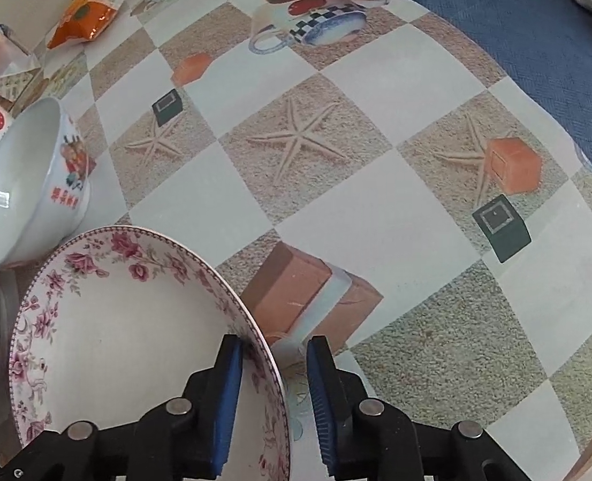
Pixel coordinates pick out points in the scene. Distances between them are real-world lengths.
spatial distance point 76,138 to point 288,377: 0.16 meters.
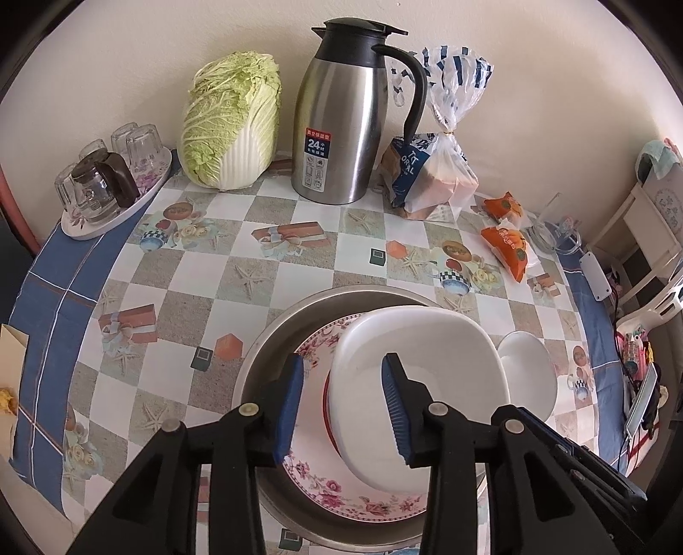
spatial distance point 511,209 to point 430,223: 0.19 meters.
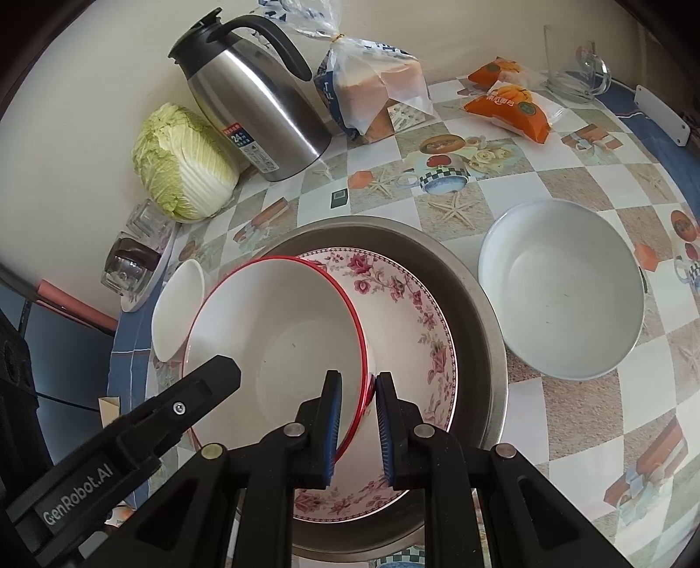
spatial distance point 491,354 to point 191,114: 0.46 meters.
